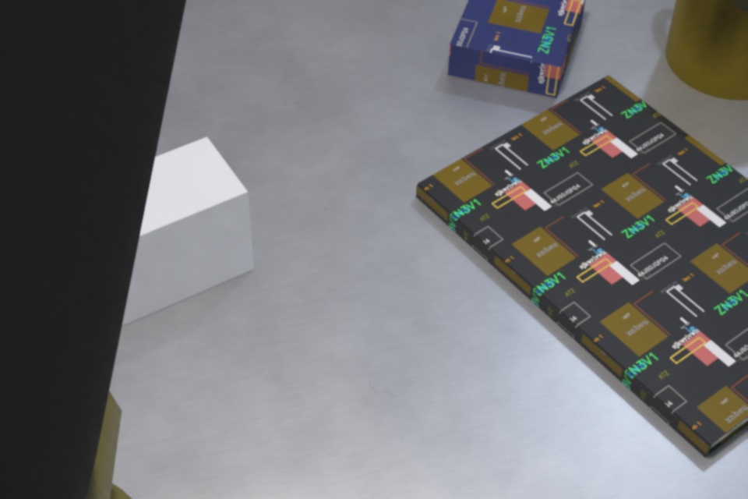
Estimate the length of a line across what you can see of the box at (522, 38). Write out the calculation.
Physical size ≈ 7.9 cm
Edge pixels: (458, 25), (573, 49)
Apparent size = sqrt((573 - 458)^2 + (49 - 25)^2) = 117 px
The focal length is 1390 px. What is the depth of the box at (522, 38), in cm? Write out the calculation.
Distance from the camera = focal length * physical size / apparent size = 1390 * 7.9 / 117 = 93.9 cm
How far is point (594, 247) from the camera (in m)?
0.83
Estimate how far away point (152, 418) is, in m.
0.76
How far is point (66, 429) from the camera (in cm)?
52.5
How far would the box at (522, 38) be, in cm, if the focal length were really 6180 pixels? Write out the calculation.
Distance from the camera = focal length * physical size / apparent size = 6180 * 7.9 / 117 = 417.3 cm
